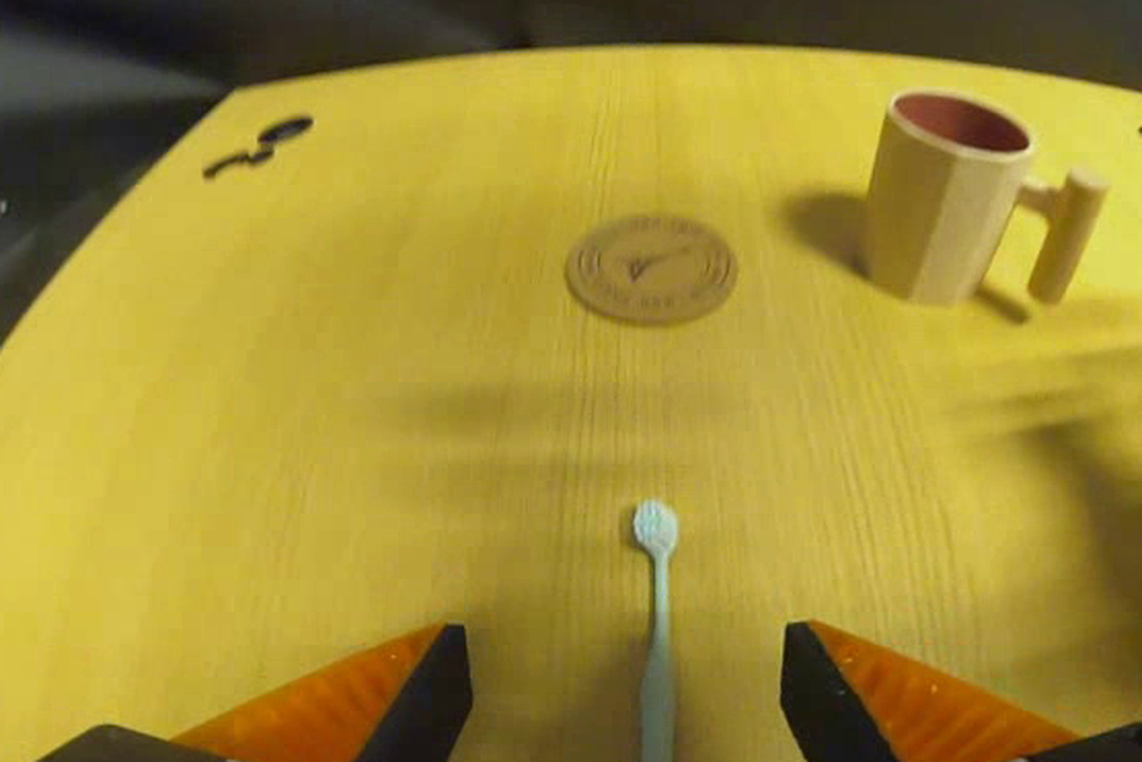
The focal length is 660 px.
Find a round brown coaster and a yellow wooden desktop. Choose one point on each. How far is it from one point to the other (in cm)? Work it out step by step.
Round brown coaster: pixel (652, 272), depth ~ 35.9 cm
Yellow wooden desktop: pixel (300, 415), depth ~ 28.6 cm
Difference across the image ~ 19.0 cm
Depth difference = 35.9 - 28.6 = 7.3 cm
Total distance = sqrt(difference across the image**2 + depth difference**2) = sqrt(19.0**2 + 7.3**2) = 20.4 cm
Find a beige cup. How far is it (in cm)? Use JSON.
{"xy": [947, 198], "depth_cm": 26.9}
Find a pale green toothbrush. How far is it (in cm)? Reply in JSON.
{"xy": [654, 703], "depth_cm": 19.2}
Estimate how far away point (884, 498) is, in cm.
25.1
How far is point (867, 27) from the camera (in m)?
0.538
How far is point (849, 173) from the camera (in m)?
0.436
